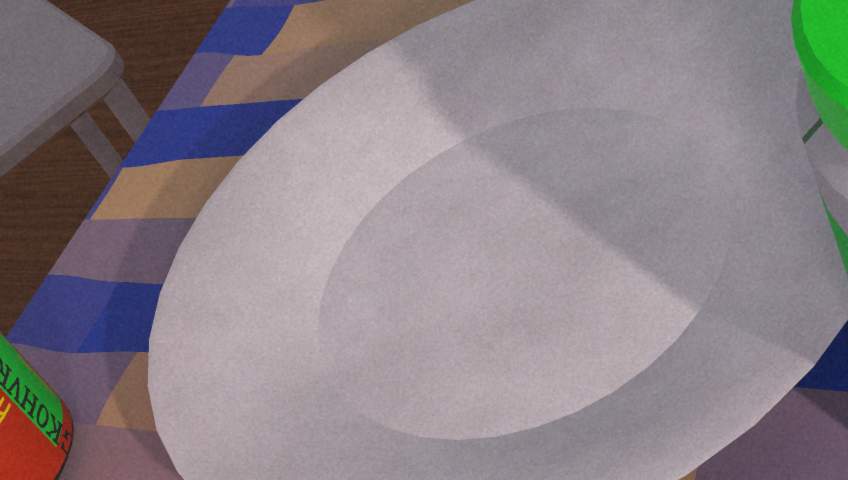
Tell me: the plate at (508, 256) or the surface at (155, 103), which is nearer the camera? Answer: The plate at (508, 256).
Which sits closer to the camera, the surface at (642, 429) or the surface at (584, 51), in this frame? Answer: The surface at (642, 429).
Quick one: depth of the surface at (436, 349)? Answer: 0.368 m.
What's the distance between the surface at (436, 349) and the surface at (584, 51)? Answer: 0.101 m.
